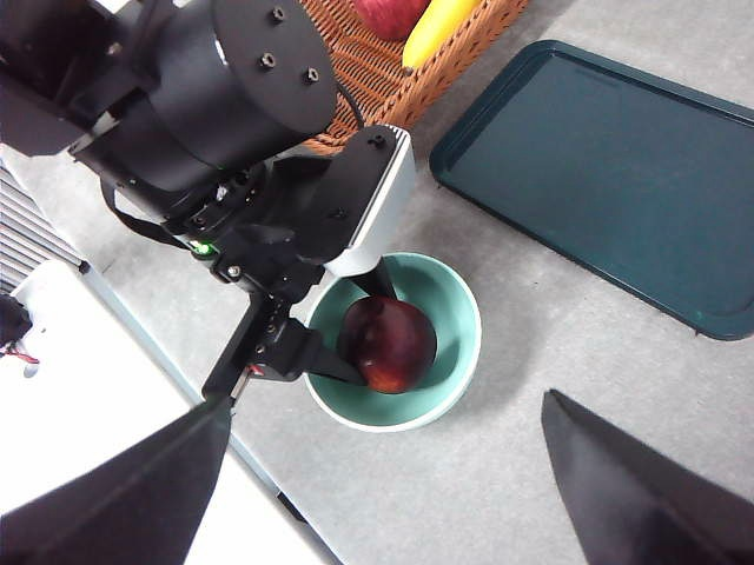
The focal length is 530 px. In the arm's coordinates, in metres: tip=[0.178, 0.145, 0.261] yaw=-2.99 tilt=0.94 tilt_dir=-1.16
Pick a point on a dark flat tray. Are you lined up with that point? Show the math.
Dark flat tray: at (613, 177)
Where the gripper would land if lowered vertically: (518, 521)
Error right in the picture ~ 0.097 m
Error up in the picture ~ 0.229 m
Picture right, in the arm's axes = (cos(yaw), sin(yaw)) = (cos(-2.99), sin(-2.99)) = (-0.989, -0.151)
Picture up, in the arm's axes = (-sin(yaw), cos(yaw)) = (0.151, -0.989)
Move = error right * picture right + error up * picture up = 0.097 * (-0.989, -0.151) + 0.229 * (0.151, -0.989) = (-0.061, -0.241) m
New position = tip + move = (0.178, 0.145) + (-0.061, -0.241) = (0.117, -0.096) m
Distance to move = sqrt((-0.061)**2 + (-0.241)**2) = 0.249 m
Lined up (within 0.02 m)? 0.249 >= 0.02, so no
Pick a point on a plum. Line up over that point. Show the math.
Plum: at (385, 344)
Where the gripper would land if lowered vertically: (518, 521)
Error right in the picture ~ -0.060 m
Error up in the picture ~ 0.092 m
Picture right, in the arm's axes = (cos(yaw), sin(yaw)) = (cos(-2.99), sin(-2.99)) = (-0.989, -0.151)
Picture up, in the arm's axes = (-sin(yaw), cos(yaw)) = (0.151, -0.989)
Move = error right * picture right + error up * picture up = -0.060 * (-0.989, -0.151) + 0.092 * (0.151, -0.989) = (0.073, -0.082) m
New position = tip + move = (0.178, 0.145) + (0.073, -0.082) = (0.251, 0.063) m
Distance to move = sqrt(0.073**2 + (-0.082)**2) = 0.110 m
Lined up before the move (within 0.02 m)? 0.110 >= 0.02, so no
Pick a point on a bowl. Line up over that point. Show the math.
Bowl: at (462, 308)
Where the gripper would land if lowered vertically: (518, 521)
Error right in the picture ~ -0.017 m
Error up in the picture ~ 0.125 m
Picture right, in the arm's axes = (cos(yaw), sin(yaw)) = (cos(-2.99), sin(-2.99)) = (-0.989, -0.151)
Picture up, in the arm's axes = (-sin(yaw), cos(yaw)) = (0.151, -0.989)
Move = error right * picture right + error up * picture up = -0.017 * (-0.989, -0.151) + 0.125 * (0.151, -0.989) = (0.036, -0.121) m
New position = tip + move = (0.178, 0.145) + (0.036, -0.121) = (0.214, 0.024) m
Distance to move = sqrt(0.036**2 + (-0.121)**2) = 0.126 m
Lined up before the move (within 0.02 m)? 0.126 >= 0.02, so no
